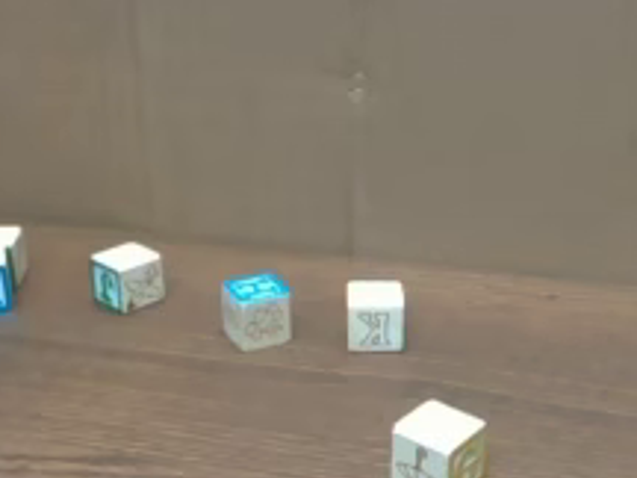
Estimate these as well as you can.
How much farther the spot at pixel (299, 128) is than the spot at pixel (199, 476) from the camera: 21 cm.
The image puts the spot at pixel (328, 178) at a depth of 64 cm.
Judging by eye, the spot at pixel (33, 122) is 70 cm from the camera.
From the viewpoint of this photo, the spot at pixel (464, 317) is 56 cm away.
